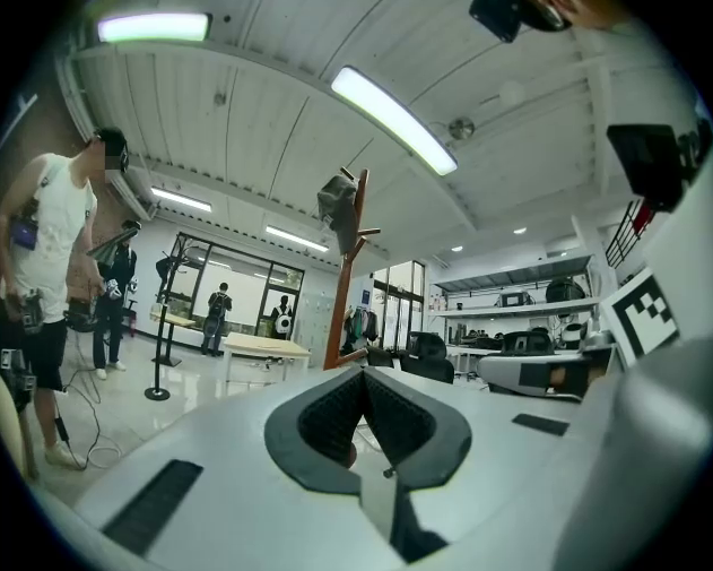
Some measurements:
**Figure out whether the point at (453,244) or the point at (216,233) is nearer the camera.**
the point at (453,244)

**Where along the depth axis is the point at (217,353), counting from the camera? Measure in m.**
3.0 m

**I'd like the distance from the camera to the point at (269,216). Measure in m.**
2.8 m

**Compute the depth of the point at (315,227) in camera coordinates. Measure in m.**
2.7 m

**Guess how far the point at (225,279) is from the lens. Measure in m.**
3.5 m

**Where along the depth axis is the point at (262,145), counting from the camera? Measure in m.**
1.4 m

